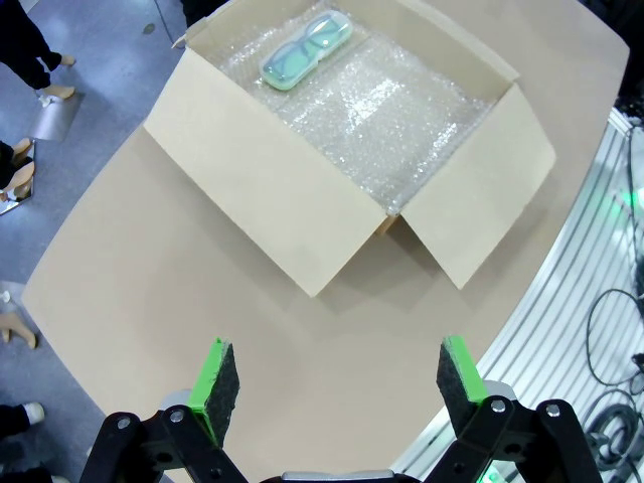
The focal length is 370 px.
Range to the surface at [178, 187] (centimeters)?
Maybe 48 centimeters.
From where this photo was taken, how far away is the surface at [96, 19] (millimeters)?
I'd estimate 1694 millimeters.
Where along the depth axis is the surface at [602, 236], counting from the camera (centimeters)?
About 60 centimeters from the camera.
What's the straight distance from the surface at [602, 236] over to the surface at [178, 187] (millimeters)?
791 millimeters or so.
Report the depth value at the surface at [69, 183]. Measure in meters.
I'd estimate 1.47 meters.
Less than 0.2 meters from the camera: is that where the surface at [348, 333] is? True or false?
false
